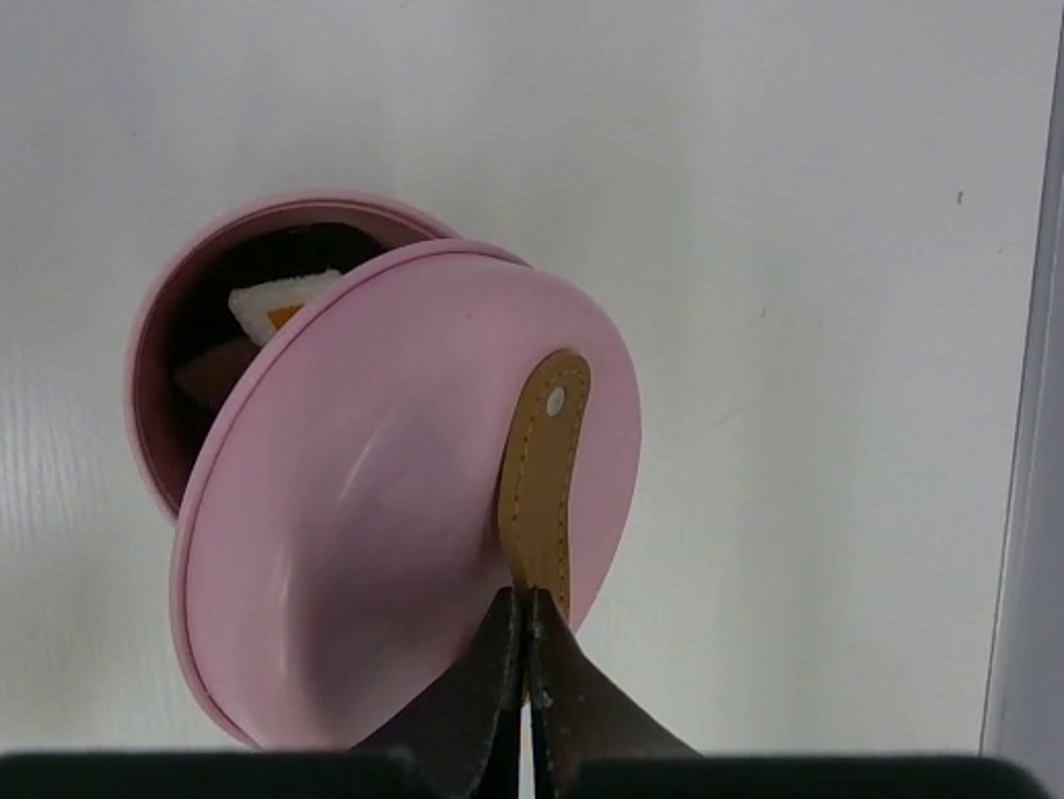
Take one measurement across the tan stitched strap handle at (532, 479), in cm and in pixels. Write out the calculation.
Physical span ≈ 1.5 cm
Edges: (501, 476), (571, 483)
Span in the image = √((571 - 501)² + (483 - 476)²) = 70 px
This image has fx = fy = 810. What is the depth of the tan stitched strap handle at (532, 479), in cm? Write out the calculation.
Distance = focal length · physical span / span in the image = 810 · 1.5 / 70 = 17.4 cm
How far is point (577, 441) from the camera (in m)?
0.165
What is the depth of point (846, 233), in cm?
42.1
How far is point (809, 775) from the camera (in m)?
0.033
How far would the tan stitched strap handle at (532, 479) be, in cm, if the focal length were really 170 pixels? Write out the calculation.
Distance = focal length · physical span / span in the image = 170 · 1.5 / 70 = 3.6 cm
